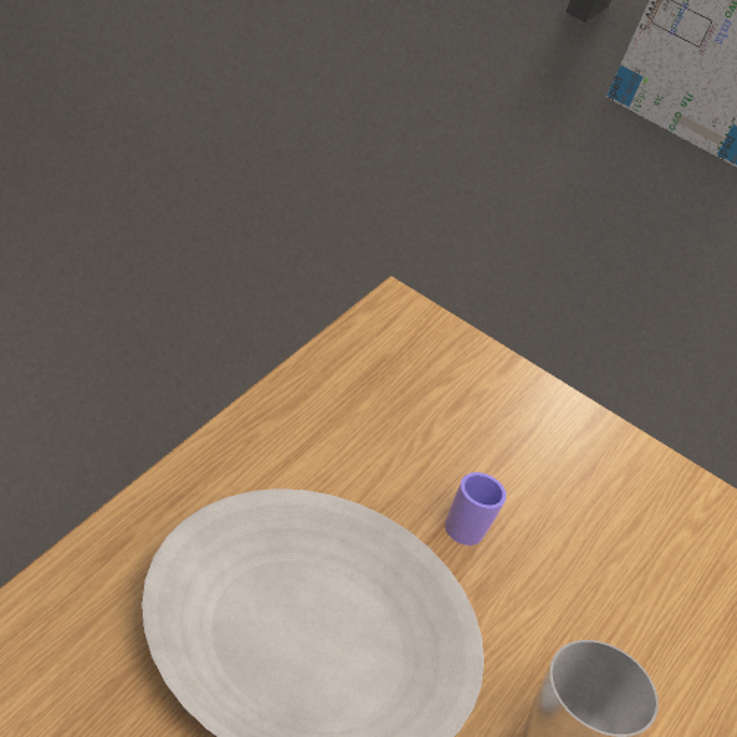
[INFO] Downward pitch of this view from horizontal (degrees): 40 degrees
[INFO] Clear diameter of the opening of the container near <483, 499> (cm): 2.9 cm
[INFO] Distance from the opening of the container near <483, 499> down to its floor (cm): 4.4 cm
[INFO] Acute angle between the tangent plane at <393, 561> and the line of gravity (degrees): 64 degrees
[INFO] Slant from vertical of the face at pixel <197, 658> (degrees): 69 degrees
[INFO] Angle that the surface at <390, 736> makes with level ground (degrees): 26 degrees
